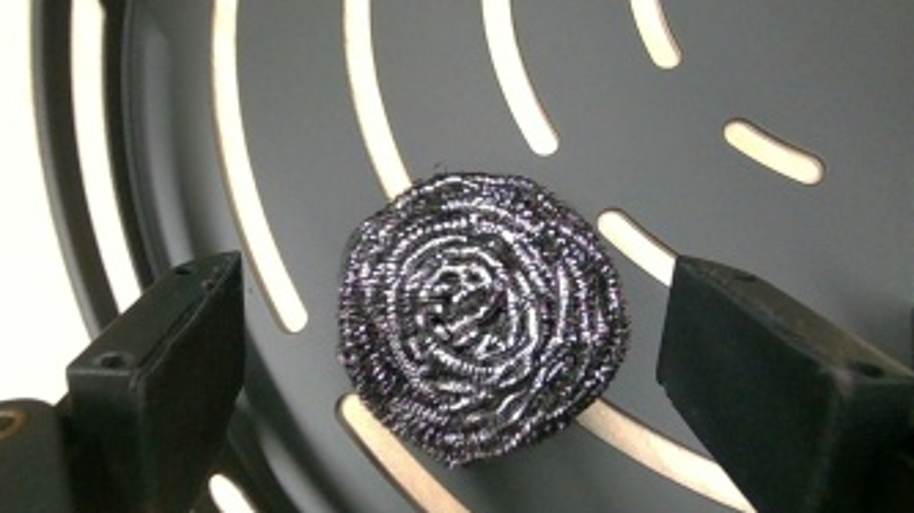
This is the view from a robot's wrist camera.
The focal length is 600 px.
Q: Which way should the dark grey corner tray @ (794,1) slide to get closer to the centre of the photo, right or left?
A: left
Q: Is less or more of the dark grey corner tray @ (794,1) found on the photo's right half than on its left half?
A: more
